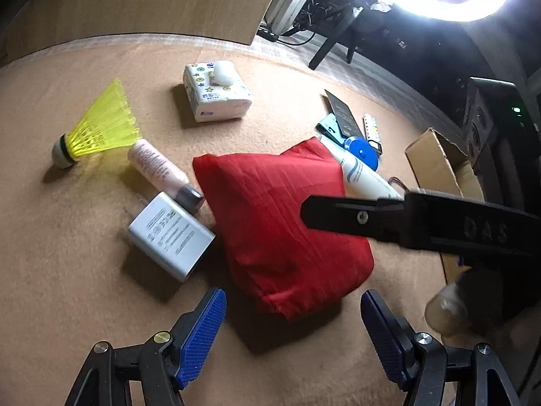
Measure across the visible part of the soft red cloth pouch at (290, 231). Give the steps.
Real size ≈ 10.3 cm
Edge pixels: (262, 154), (318, 309)
Apparent size = √((318 - 262)² + (309 - 154)²) = 165 px
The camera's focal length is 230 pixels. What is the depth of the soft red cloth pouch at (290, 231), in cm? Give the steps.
Distance = focal length · real size / apparent size = 230 · 10.3 / 165 = 14.4 cm
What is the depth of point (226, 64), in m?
0.18
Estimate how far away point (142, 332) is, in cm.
11.0
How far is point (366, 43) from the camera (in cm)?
42.8
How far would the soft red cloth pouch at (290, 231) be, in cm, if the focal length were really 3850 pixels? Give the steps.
Distance = focal length · real size / apparent size = 3850 · 10.3 / 165 = 240.3 cm
